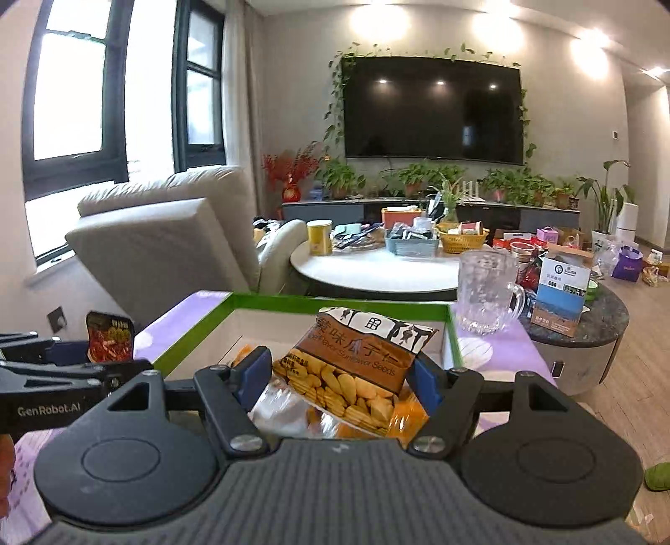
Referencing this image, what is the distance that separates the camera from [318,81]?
2.25 metres

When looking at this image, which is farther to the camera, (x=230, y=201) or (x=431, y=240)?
(x=431, y=240)

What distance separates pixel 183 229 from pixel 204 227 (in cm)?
4.9

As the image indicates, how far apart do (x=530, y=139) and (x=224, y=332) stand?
9.371 ft

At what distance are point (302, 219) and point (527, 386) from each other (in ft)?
8.24

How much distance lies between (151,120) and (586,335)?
2.26m

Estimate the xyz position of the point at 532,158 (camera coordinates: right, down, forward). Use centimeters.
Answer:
(170.7, -106.8, 220.6)

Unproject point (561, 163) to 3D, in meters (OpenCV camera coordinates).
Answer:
(2.031, -1.060, 2.159)

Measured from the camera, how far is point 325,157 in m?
2.47

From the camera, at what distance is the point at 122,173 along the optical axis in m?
1.24

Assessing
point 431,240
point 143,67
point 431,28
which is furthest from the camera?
point 431,28

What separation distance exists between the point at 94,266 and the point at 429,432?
103.5cm

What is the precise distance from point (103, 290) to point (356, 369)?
144.0 cm

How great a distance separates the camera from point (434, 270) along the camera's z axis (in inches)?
35.39

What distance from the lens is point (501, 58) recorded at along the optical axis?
1918 mm

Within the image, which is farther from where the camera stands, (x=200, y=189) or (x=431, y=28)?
(x=431, y=28)

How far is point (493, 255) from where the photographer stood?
0.40 metres

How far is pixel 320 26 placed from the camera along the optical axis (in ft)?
6.72

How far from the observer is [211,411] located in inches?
2.65

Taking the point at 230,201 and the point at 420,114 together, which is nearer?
the point at 230,201

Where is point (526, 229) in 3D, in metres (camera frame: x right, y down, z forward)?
(1.603, -0.431, 2.288)

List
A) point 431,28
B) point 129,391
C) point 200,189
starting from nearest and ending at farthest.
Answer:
point 129,391
point 200,189
point 431,28

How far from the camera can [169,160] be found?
66.74 inches
